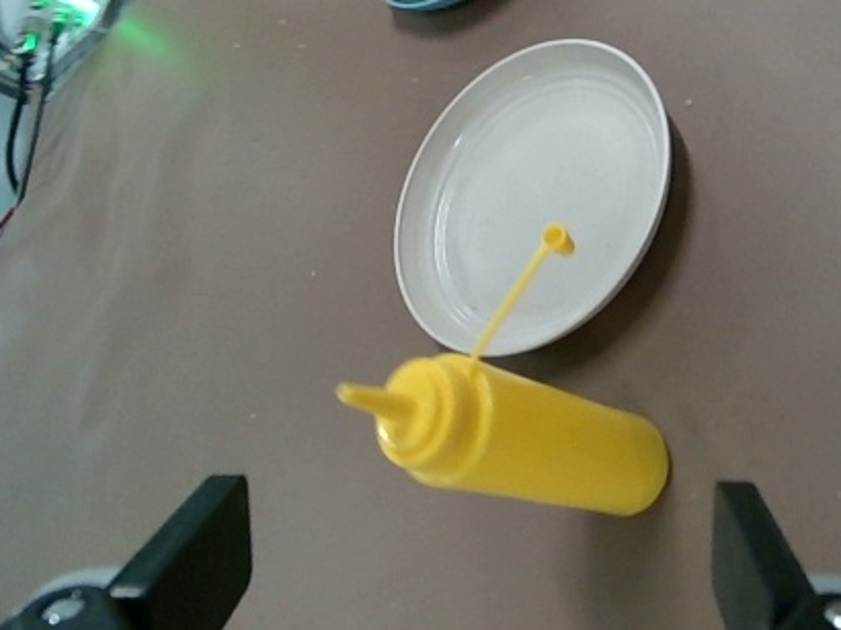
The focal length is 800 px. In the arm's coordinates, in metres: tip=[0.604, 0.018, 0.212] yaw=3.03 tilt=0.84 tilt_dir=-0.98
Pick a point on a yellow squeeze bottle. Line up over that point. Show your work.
Yellow squeeze bottle: pixel (517, 436)
Spot straight below the gripper: (820, 555)
Error right in the picture ~ -0.070 m
Error up in the picture ~ 0.039 m
Picture right, in the arm's axes = (cos(yaw), sin(yaw)) = (cos(3.03), sin(3.03)) = (-0.994, 0.111)
Picture up, in the arm's axes = (-sin(yaw), cos(yaw)) = (-0.111, -0.994)
Move = error right * picture right + error up * picture up = -0.070 * (-0.994, 0.111) + 0.039 * (-0.111, -0.994) = (0.065, -0.047) m
Target = tip + move = (0.604, 0.018) + (0.065, -0.047) = (0.669, -0.029) m
Distance to move = sqrt(0.065**2 + (-0.047)**2) = 0.080 m
Lined up already (within 0.02 m)? 0.080 >= 0.02, so no
